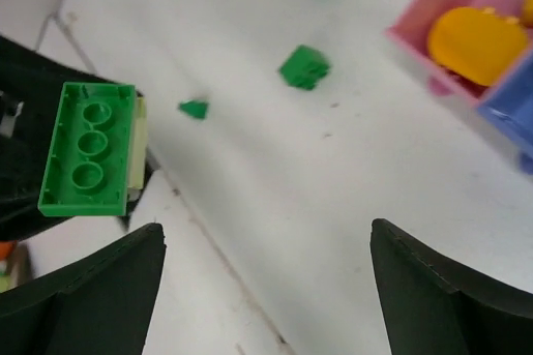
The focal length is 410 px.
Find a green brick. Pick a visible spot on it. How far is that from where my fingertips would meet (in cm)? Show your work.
Where the fingertips would meet: at (267, 229), depth ≈ 14.9 cm
Green brick: at (85, 181), depth ≈ 17.0 cm
Ahead = object depth - fingertip depth = 17.0 - 14.9 = 2.1 cm
Right of the fingertips ≈ -7.7 cm
Down from the fingertips ≈ -1.7 cm
Straight-line distance = √(ahead² + right² + down²) = √(2.1² + (-7.7)² + (-1.7)²) = 8.2 cm
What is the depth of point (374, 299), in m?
0.341
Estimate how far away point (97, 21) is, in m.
0.602
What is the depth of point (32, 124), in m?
0.250
